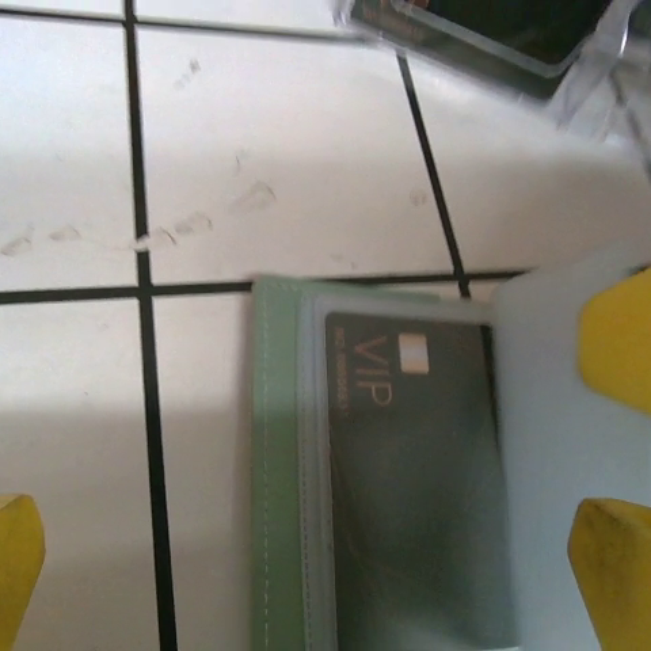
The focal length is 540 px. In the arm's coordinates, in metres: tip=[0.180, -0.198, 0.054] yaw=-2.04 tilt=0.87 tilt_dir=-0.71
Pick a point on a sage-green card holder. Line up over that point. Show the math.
Sage-green card holder: at (277, 463)
Spot straight below the gripper: (258, 529)
Error right in the image ≈ 0.005 m
Error up in the image ≈ 0.016 m
Image right, in the arm's axes = (cos(yaw), sin(yaw)) = (cos(-2.04), sin(-2.04)) = (-0.452, -0.892)
Image up, in the arm's axes = (-sin(yaw), cos(yaw)) = (0.892, -0.452)
Move = error right * image right + error up * image up = 0.005 * (-0.452, -0.892) + 0.016 * (0.892, -0.452) = (0.012, -0.012) m
New position = tip + move = (0.180, -0.198) + (0.012, -0.012) = (0.192, -0.210) m
Distance to move = sqrt(0.012^2 + (-0.012)^2) = 0.017 m
Lined up already (within 0.02 m)? 0.017 < 0.02, so yes
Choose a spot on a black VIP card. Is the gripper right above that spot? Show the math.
Black VIP card: at (410, 490)
Spot straight below the gripper: (258, 529)
Error right in the image ≈ 0.039 m
Error up in the image ≈ 0.010 m
Image right, in the arm's axes = (cos(yaw), sin(yaw)) = (cos(-2.04), sin(-2.04)) = (-0.452, -0.892)
Image up, in the arm's axes = (-sin(yaw), cos(yaw)) = (0.892, -0.452)
Move = error right * image right + error up * image up = 0.039 * (-0.452, -0.892) + 0.010 * (0.892, -0.452) = (-0.009, -0.039) m
New position = tip + move = (0.180, -0.198) + (-0.009, -0.039) = (0.171, -0.237) m
Distance to move = sqrt((-0.009)^2 + (-0.039)^2) = 0.040 m
Lined up (within 0.02 m)? 0.040 >= 0.02, so no
